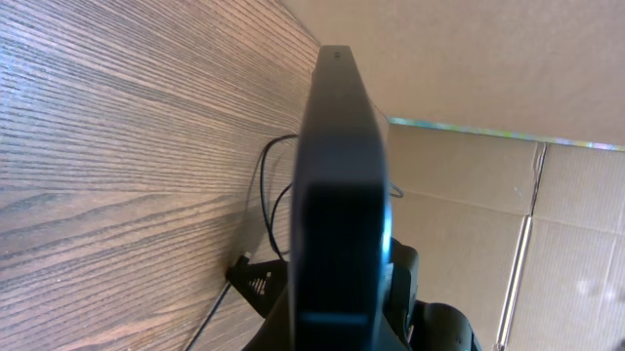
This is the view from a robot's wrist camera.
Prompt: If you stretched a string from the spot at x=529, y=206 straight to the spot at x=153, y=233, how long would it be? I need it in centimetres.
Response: ~95.0 cm.

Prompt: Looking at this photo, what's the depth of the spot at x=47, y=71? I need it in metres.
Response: ~0.201 m.

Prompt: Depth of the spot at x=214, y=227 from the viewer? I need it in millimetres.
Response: ~369 mm.

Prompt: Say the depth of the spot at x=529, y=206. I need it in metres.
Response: ~0.876 m.

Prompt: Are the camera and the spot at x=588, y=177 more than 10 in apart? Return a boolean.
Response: True

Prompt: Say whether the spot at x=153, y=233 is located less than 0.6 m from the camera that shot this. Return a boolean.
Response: True

